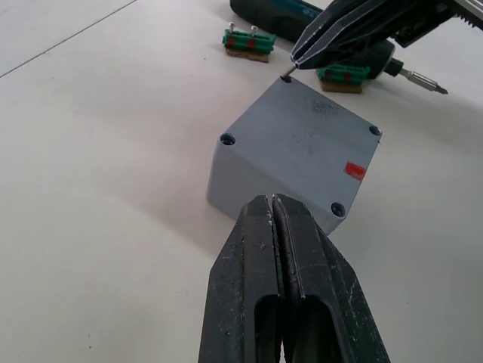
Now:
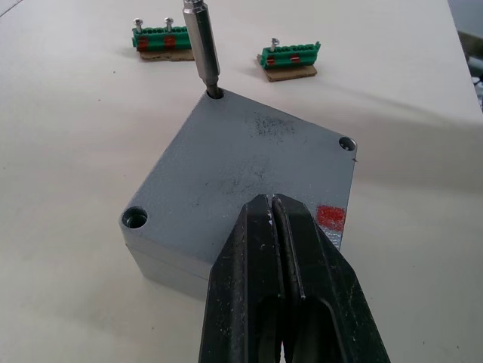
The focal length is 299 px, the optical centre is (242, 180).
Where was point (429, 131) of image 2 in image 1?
[447, 156]
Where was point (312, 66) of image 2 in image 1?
[359, 86]
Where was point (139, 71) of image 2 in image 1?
[224, 61]
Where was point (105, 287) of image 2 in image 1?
[180, 198]
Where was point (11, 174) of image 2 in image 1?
[127, 111]
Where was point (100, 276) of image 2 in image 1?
[178, 191]
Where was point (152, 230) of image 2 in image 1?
[237, 149]
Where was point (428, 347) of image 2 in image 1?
[407, 302]
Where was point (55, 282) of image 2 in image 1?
[148, 186]
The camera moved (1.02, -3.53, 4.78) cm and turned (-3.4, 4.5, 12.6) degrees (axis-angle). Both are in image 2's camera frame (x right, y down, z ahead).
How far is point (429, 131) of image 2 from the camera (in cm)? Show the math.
Match in image 1: (447, 156)
Lens distortion: small
Corrected for the turn = (447, 156) rotated by (3.4, -4.5, -12.6) degrees = (405, 100)
Disparity in y = 100 − 131 = -31 px
Pixels from centre = 100 − 180 = -80 px
Depth = (focal length × move down − pixels from centre × move ahead) ÷ disparity = (299 × (-3.53) − (-80) × 4.78) ÷ (-31) = (-1055.47 − (-382.4)) ÷ (-31) = -673.07 ÷ (-31) = 21.7 cm
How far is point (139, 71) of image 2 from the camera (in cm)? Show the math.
Match in image 1: (224, 61)
Lens distortion: small
Corrected for the turn = (224, 61) rotated by (3.4, -4.5, -12.6) degrees = (171, 48)
Disparity in x = 171 − 139 = 32 px
Pixels from centre = 171 − 242 = -71 px
Depth = (focal length × move right − pixels from centre × move ahead) ÷ disparity = (299 × 1.02 − (-71) × 4.78) ÷ 32 = (304.98 − (-339.38)) ÷ 32 = 644.36 ÷ 32 = 20.1 cm
